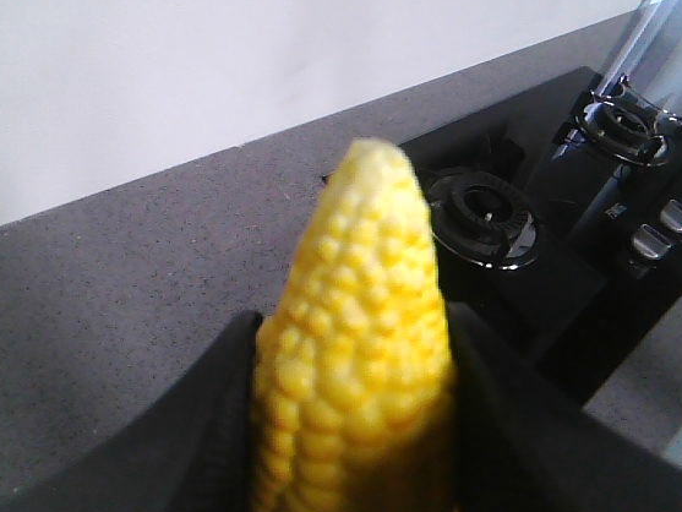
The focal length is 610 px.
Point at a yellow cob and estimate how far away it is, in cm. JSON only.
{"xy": [353, 414], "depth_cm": 8.8}
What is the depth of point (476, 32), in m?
1.07
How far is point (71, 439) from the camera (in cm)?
49.7
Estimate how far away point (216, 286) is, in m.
0.64
